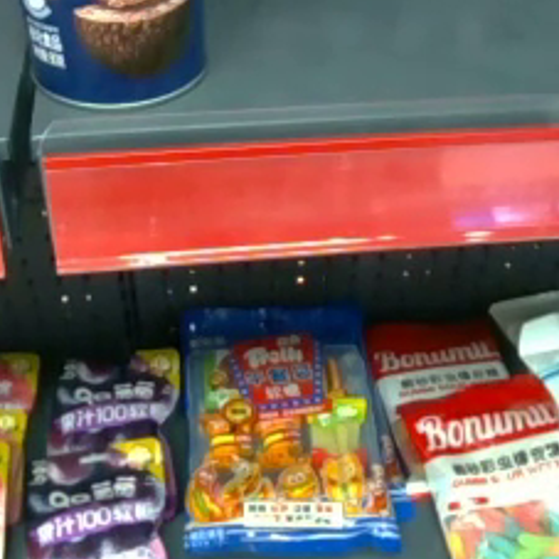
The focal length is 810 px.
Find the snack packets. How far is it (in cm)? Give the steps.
Position in the image: (274, 429)
Endpoints: (190, 432), (378, 432)
Size in the image = 378 - 190 = 188 px
True size ≈ 15.2 cm
Distance from the camera = focal length · true size / size in the image = 810 · 15.2 / 188 = 65.5 cm
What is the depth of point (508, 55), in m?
0.312
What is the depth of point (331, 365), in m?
0.703
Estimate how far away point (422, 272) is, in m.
0.756
